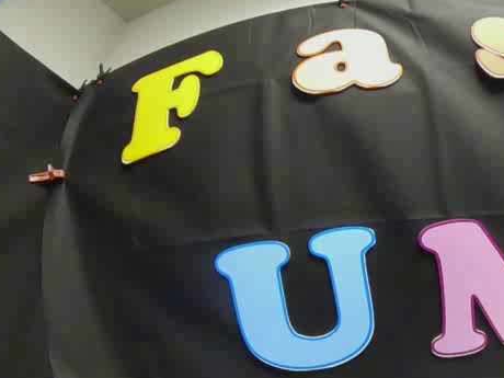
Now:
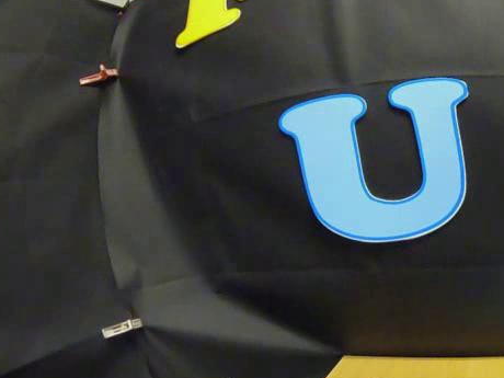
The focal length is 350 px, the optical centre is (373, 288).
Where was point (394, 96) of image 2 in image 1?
[313, 245]
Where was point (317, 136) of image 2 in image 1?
[248, 279]
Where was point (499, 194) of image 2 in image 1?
[404, 325]
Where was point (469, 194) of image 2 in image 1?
[377, 330]
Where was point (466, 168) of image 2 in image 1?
[374, 308]
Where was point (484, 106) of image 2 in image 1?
[391, 247]
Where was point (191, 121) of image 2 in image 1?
[131, 245]
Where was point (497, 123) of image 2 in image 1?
[401, 263]
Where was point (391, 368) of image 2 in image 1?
out of view
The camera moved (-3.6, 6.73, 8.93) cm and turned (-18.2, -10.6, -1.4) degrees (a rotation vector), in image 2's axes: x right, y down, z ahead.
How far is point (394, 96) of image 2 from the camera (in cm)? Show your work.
Match in image 1: (313, 245)
Lens distortion: too large to triangulate
Depth ≈ 53.5 cm
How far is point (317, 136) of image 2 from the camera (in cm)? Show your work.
Match in image 1: (248, 279)
Lens distortion: too large to triangulate
Depth ≈ 58.9 cm
